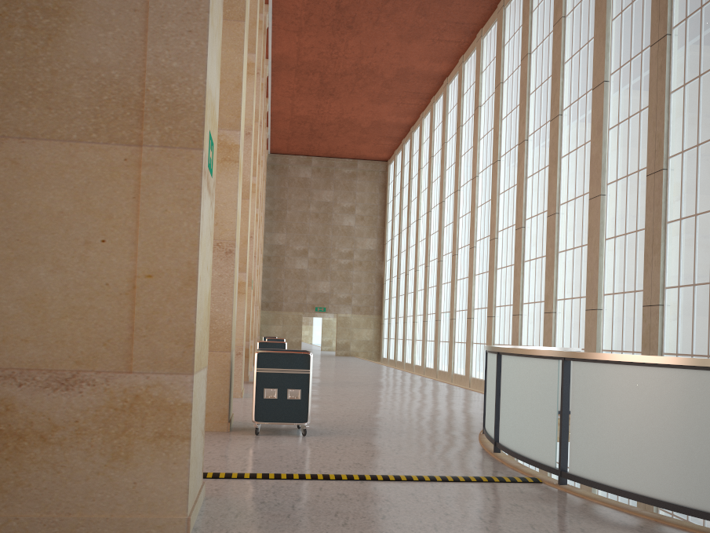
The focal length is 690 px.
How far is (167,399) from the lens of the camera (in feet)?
20.4

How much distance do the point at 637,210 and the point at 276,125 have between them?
37.3 meters

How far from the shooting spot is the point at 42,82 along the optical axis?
638 cm

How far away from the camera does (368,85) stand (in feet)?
144

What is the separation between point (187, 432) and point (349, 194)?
5605 cm

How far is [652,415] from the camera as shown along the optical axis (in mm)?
7608

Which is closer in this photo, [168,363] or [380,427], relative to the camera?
[168,363]

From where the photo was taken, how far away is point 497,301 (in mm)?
30901

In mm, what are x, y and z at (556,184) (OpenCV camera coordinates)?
(7124, -2863, 24873)

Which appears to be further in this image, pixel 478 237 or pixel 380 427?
pixel 478 237

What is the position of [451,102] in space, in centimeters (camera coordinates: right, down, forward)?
(560, -948, 4121)

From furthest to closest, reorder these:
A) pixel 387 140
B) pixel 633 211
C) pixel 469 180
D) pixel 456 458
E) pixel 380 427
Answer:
1. pixel 387 140
2. pixel 469 180
3. pixel 633 211
4. pixel 380 427
5. pixel 456 458

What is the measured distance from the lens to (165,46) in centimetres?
652

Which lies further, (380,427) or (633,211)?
(633,211)

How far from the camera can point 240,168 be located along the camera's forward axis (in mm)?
13652

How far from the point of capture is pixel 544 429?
370 inches

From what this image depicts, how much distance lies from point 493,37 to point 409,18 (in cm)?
413

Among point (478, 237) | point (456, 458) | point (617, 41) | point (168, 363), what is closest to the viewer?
point (168, 363)

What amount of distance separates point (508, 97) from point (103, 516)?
28.3 meters

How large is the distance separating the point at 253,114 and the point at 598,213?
10802mm

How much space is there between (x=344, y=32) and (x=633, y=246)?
22.1m

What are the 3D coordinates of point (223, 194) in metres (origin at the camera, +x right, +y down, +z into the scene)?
(-2.44, -1.33, 13.05)

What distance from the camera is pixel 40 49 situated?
641 centimetres
